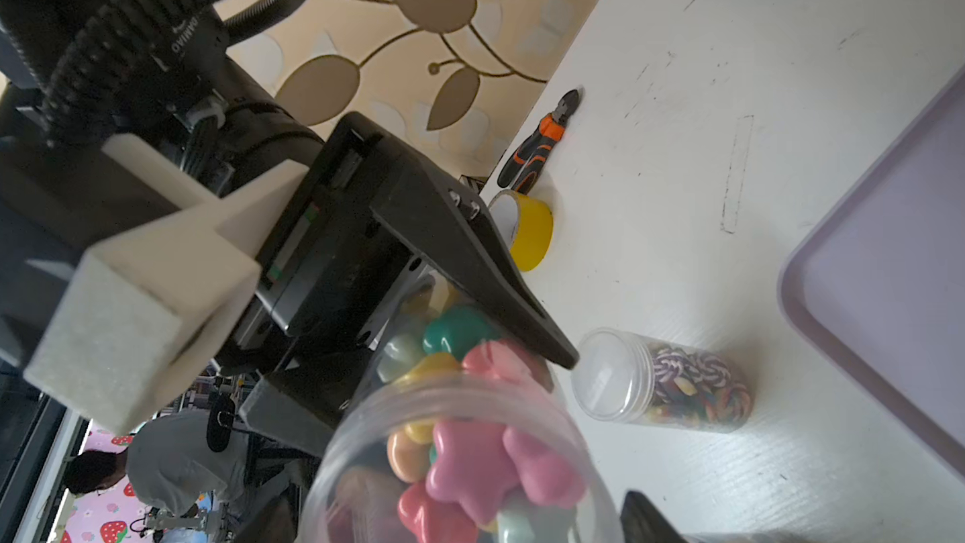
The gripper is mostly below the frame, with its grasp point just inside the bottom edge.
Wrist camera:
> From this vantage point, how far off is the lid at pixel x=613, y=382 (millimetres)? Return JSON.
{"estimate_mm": 271}
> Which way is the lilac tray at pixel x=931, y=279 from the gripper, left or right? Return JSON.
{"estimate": "right"}
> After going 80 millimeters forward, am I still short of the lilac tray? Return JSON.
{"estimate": true}
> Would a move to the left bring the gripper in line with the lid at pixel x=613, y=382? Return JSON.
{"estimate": false}
